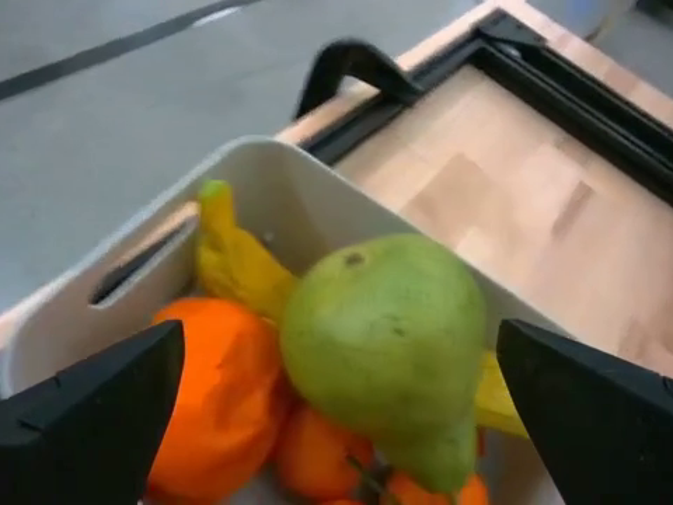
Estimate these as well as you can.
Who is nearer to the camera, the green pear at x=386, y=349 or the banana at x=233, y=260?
green pear
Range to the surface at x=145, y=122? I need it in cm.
138.9
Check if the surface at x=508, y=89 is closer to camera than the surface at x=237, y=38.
Yes.
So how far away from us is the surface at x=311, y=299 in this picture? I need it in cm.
15.2
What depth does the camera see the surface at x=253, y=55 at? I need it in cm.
172.1
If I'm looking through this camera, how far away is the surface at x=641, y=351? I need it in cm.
30.6
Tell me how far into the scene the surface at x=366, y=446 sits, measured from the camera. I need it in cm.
18.5
